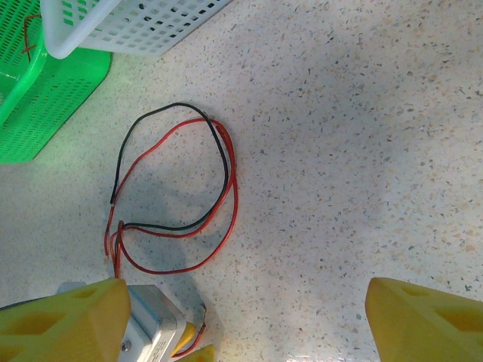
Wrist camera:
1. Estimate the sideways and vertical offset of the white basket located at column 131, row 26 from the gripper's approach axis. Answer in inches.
Move the gripper 4.0 in to the left and 3.2 in up.
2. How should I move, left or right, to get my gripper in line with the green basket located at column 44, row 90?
For the green basket located at column 44, row 90, it's left.
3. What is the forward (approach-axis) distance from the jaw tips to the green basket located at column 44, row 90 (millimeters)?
About 311 mm along the axis.
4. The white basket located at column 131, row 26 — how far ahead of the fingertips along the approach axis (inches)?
It's 8.9 in.
